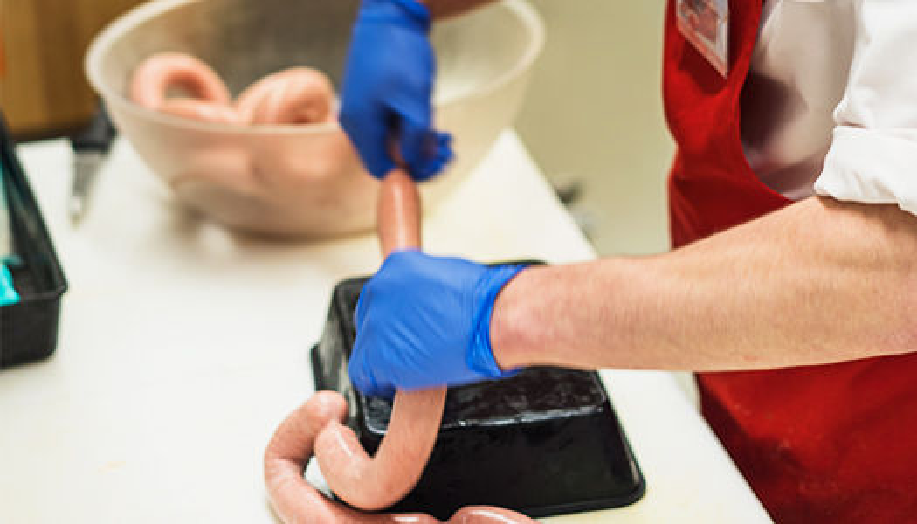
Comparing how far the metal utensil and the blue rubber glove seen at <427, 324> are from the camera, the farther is the metal utensil.
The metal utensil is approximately 0.032 m in width.
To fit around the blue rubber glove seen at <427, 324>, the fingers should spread 0.104 m.
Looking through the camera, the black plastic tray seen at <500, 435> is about 0.939 m away.
